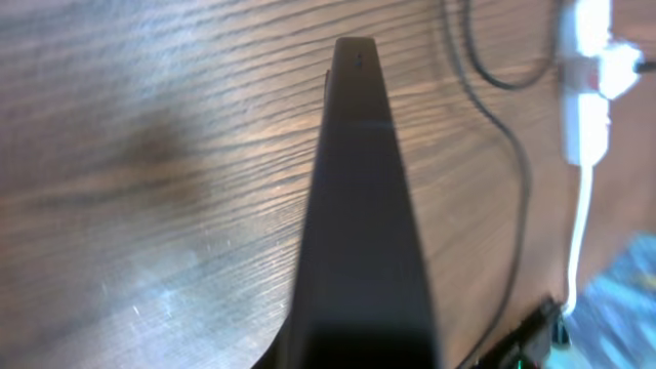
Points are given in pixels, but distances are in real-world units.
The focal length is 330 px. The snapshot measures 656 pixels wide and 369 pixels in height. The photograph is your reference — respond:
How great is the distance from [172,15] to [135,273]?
146mm

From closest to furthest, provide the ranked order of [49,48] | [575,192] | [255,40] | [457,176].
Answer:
[49,48] < [255,40] < [457,176] < [575,192]

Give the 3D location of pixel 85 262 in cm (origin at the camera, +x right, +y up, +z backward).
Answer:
(-13.2, -4.2, -17.8)

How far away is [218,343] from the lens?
0.230 meters

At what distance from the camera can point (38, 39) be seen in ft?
0.496

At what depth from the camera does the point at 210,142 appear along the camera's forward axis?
0.658 feet

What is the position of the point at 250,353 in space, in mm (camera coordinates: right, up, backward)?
(-58, -125, -246)

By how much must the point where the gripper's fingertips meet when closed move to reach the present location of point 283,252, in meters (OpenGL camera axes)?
(-0.032, -0.016, -0.148)

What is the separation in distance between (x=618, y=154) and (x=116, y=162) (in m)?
0.709

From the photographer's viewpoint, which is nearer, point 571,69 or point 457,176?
point 457,176

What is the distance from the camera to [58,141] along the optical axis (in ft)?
0.531

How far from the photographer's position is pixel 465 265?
0.376m

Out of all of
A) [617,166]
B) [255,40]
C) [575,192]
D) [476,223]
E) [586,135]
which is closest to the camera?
[255,40]

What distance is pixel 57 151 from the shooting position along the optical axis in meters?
0.163

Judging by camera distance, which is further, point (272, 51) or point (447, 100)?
point (447, 100)

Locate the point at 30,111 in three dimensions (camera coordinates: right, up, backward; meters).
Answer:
(-0.140, 0.035, -0.154)

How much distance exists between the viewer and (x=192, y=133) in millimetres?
194

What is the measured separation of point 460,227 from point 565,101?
0.739ft

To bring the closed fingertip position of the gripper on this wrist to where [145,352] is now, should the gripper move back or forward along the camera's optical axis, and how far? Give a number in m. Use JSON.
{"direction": "back", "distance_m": 0.029}

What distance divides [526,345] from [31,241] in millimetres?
212

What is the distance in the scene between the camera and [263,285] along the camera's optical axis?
0.240m

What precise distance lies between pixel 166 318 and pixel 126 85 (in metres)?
0.145

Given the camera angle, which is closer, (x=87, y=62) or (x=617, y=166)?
(x=87, y=62)

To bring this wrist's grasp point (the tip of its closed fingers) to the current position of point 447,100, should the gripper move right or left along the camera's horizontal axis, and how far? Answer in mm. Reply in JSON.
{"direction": "right", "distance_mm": 109}

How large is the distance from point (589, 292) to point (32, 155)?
1.059 meters

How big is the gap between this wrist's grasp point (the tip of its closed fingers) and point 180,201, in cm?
13.7

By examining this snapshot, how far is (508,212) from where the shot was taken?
0.403 metres
